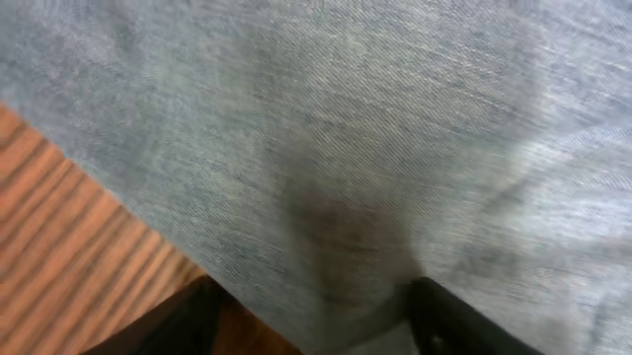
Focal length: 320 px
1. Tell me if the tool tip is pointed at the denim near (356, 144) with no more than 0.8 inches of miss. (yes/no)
no
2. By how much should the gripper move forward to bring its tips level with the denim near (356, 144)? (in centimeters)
Roughly 2.3 centimeters.
